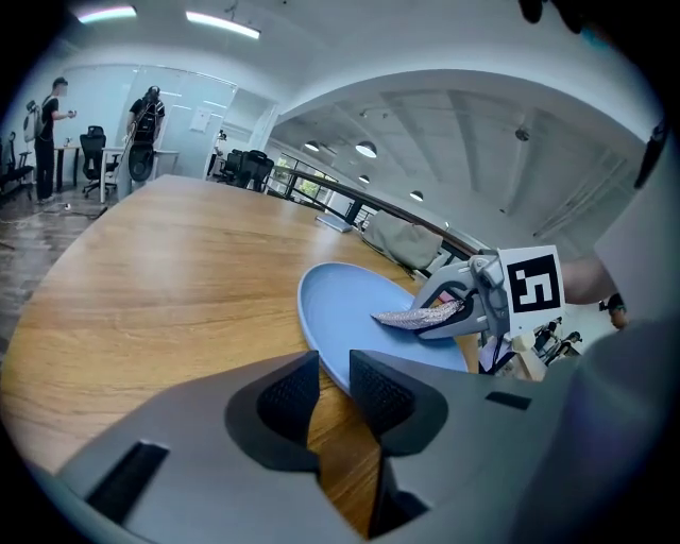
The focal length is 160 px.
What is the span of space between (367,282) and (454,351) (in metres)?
0.162

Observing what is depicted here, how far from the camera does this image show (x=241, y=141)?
3.546 m

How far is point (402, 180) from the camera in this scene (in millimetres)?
4955

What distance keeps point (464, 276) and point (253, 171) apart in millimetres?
2689

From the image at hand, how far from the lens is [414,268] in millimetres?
597

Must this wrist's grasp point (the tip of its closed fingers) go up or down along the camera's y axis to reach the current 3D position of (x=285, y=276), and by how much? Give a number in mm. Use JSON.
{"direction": "up", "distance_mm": 47}

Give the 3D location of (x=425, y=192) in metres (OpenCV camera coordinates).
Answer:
(3.042, -2.729, 4.732)

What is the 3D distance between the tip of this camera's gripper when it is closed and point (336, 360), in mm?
28

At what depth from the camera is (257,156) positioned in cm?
182.8

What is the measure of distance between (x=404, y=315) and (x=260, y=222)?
14.46 inches

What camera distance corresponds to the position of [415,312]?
7.33 inches

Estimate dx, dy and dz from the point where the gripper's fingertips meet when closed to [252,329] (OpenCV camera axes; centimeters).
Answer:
(-8.5, -0.1, 2.2)

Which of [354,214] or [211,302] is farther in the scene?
[354,214]

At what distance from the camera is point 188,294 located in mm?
123

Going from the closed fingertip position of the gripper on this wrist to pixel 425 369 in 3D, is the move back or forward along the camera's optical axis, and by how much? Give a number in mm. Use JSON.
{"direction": "back", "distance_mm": 44}

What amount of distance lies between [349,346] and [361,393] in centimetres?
5.5

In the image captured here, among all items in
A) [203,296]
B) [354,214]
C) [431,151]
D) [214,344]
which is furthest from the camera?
[431,151]

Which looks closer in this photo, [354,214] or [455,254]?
[455,254]

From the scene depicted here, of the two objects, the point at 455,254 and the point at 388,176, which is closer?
the point at 455,254

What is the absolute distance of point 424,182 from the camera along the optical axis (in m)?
4.587

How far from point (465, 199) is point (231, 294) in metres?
6.265

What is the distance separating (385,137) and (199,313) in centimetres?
547.7

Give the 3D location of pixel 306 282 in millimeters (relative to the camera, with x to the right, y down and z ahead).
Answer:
(-32, 11, 170)

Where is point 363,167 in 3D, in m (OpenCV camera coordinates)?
(1.036, -3.997, 5.389)

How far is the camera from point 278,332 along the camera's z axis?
14.4 centimetres

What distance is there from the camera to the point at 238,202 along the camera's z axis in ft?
1.404

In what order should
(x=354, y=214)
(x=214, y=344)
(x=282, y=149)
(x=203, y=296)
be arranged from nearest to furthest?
(x=214, y=344) → (x=203, y=296) → (x=354, y=214) → (x=282, y=149)
